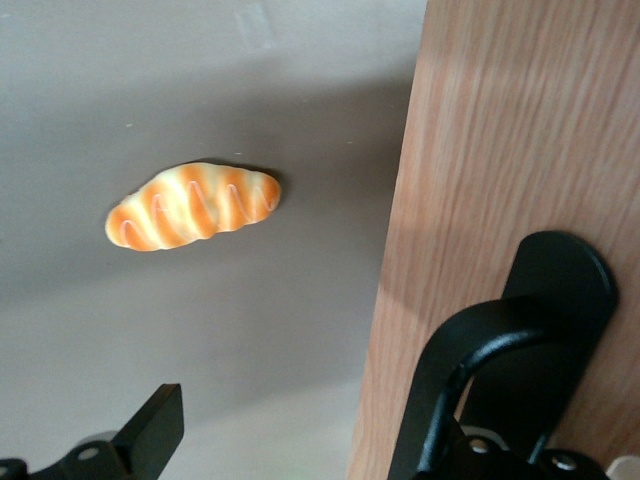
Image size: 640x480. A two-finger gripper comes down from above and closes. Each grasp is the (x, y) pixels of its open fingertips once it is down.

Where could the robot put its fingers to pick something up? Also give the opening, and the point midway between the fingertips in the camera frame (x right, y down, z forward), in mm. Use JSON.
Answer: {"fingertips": [[191, 246], [192, 148]], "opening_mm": 85, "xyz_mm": [-108, -37, 319]}

